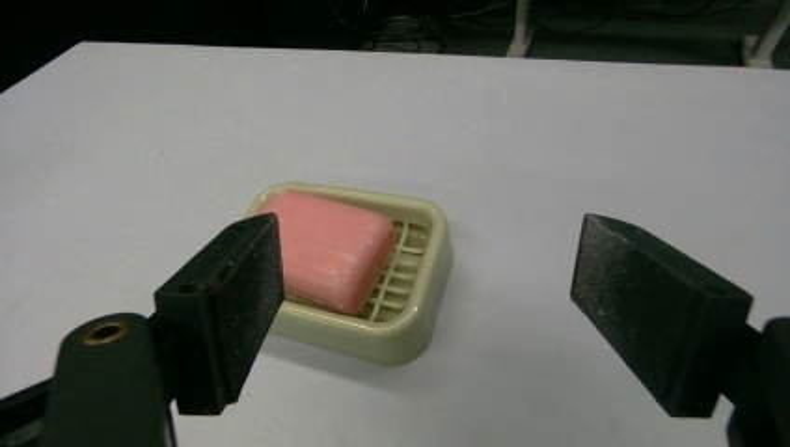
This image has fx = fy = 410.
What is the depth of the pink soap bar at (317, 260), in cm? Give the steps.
Actual size ≈ 5.3 cm
Opposite edges: (307, 299), (334, 202)
Apparent size = √((334 − 307)² + (299 − 202)²) = 101 px
Distance from the camera = focal length × actual size / apparent size = 410 × 5.3 / 101 = 21.5 cm
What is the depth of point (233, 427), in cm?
19.8
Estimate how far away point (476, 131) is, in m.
0.30
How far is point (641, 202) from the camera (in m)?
0.24
